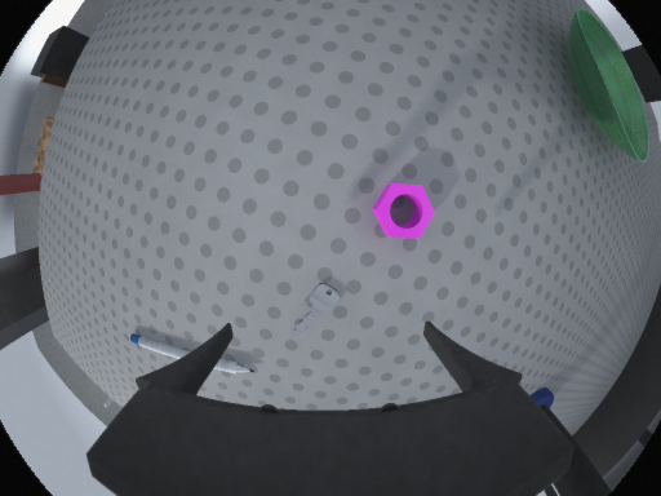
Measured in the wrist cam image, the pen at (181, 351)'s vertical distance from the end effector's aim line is 6.0 centimetres down.
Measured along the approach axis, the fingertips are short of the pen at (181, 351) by 4.2 centimetres.
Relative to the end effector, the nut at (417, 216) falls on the right.
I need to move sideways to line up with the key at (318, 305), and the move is 0.7 centimetres to the left.
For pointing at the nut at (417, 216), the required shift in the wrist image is up.
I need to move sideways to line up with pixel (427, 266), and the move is 7.1 centimetres to the right.
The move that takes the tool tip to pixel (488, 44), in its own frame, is 14.2 centimetres to the right, 22.3 centimetres up and 3.7 centimetres forward.
